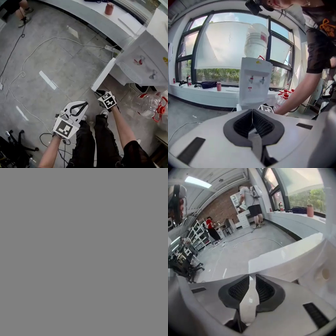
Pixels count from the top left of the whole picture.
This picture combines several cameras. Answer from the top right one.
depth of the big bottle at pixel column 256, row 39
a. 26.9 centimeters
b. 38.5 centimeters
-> b.
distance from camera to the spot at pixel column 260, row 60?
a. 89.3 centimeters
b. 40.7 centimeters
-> b.
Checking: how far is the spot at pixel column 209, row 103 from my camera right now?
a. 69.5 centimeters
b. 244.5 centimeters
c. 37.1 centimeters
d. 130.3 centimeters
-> a.
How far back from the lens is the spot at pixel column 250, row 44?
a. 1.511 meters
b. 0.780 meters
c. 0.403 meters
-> c.
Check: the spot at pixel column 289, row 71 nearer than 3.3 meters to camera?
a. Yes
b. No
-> a.
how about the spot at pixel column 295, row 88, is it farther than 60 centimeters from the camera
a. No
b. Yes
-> b.
